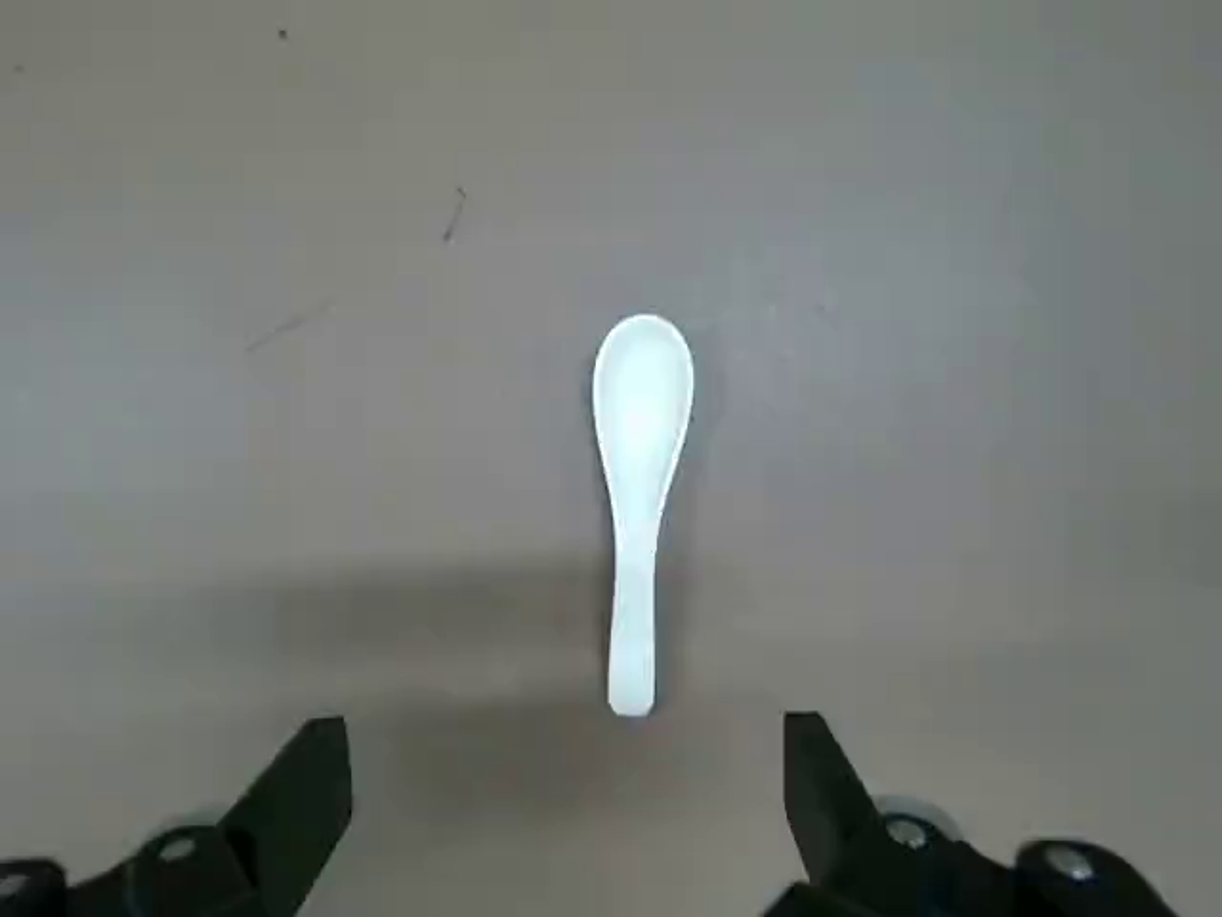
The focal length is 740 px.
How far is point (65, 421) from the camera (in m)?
0.280
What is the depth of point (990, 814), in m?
0.276
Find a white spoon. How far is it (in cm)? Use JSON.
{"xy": [642, 367], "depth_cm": 26.0}
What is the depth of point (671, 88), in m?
0.277
